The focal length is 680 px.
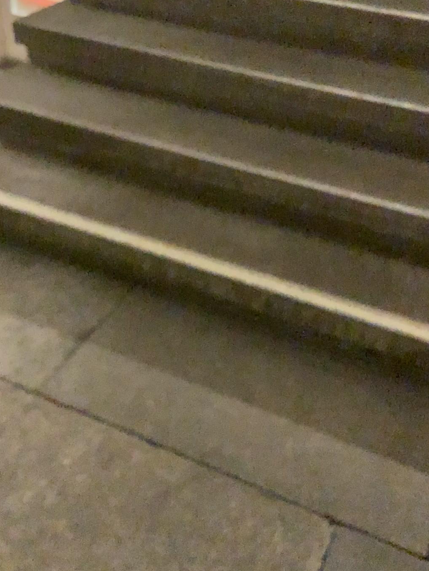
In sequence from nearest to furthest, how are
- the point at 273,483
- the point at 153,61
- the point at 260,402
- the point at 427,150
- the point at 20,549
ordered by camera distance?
the point at 20,549
the point at 273,483
the point at 260,402
the point at 427,150
the point at 153,61

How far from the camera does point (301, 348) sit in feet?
6.09

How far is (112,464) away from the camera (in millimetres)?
1551

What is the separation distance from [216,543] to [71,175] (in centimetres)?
129

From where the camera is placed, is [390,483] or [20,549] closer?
[20,549]

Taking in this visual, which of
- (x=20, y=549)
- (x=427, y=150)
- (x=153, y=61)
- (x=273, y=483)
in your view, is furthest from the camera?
(x=153, y=61)

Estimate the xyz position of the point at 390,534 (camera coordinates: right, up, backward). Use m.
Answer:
(0.36, -0.51, -1.44)

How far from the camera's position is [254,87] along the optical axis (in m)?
2.11

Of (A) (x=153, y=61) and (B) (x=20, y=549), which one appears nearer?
(B) (x=20, y=549)

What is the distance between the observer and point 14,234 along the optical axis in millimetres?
2165

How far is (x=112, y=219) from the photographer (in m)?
2.03

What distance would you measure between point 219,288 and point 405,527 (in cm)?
76

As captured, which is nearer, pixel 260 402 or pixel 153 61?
pixel 260 402

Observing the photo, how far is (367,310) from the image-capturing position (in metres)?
1.75

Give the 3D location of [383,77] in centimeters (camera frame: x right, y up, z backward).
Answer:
(53, 65, -210)

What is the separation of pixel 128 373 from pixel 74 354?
0.53 ft

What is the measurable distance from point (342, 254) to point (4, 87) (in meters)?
1.30

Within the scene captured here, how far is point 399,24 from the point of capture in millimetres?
2081

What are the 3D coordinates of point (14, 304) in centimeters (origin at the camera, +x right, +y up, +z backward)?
(-57, -5, -196)

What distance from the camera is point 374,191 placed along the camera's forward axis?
1898 mm

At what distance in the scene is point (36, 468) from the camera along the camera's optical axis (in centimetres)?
154

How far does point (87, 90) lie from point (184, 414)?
1.27m

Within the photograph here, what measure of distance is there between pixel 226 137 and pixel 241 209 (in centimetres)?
24
